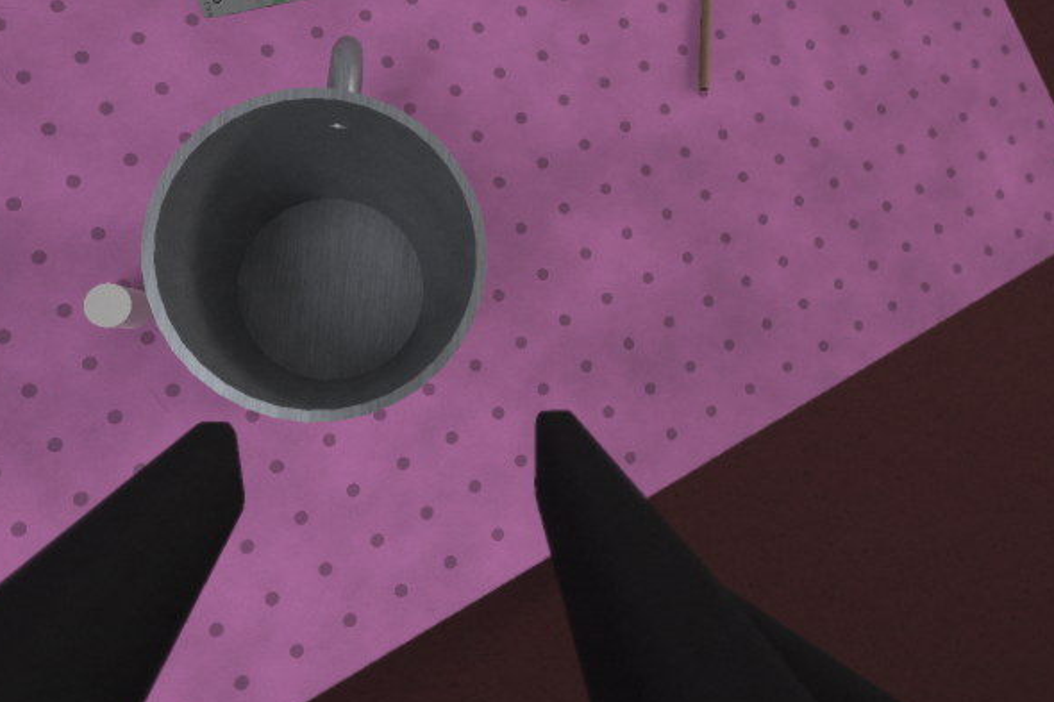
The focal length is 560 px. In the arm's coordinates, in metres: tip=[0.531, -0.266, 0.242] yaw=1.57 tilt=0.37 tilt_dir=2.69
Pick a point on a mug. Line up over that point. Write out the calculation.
Mug: at (315, 250)
Going straight down, the gripper lands at: (362, 382)
Error right in the image ≈ -0.020 m
Error up in the image ≈ 0.061 m
Image right, in the arm's axes = (cos(yaw), sin(yaw)) = (cos(1.57), sin(1.57)) = (0.001, 1.000)
Image up, in the arm's axes = (-sin(yaw), cos(yaw)) = (-1.000, 0.001)
Move = error right * image right + error up * image up = -0.020 * (0.001, 1.000) + 0.061 * (-1.000, 0.001) = (-0.061, -0.020) m
Target = tip + move = (0.531, -0.266) + (-0.061, -0.020) = (0.470, -0.286) m
Distance to move = sqrt((-0.061)^2 + (-0.020)^2) = 0.064 m
Already lined up (within 0.02 m)? 0.064 >= 0.02, so no
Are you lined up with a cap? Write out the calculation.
Cap: at (117, 306)
Going straight down, the gripper lands at: (362, 382)
Error right in the image ≈ -0.095 m
Error up in the image ≈ 0.036 m
Image right, in the arm's axes = (cos(yaw), sin(yaw)) = (cos(1.57), sin(1.57)) = (0.001, 1.000)
Image up, in the arm's axes = (-sin(yaw), cos(yaw)) = (-1.000, 0.001)
Move = error right * image right + error up * image up = -0.095 * (0.001, 1.000) + 0.036 * (-1.000, 0.001) = (-0.036, -0.095) m
Target = tip + move = (0.531, -0.266) + (-0.036, -0.095) = (0.495, -0.361) m
Distance to move = sqrt((-0.036)^2 + (-0.095)^2) = 0.102 m
Lined up (within 0.02 m)? 0.102 >= 0.02, so no
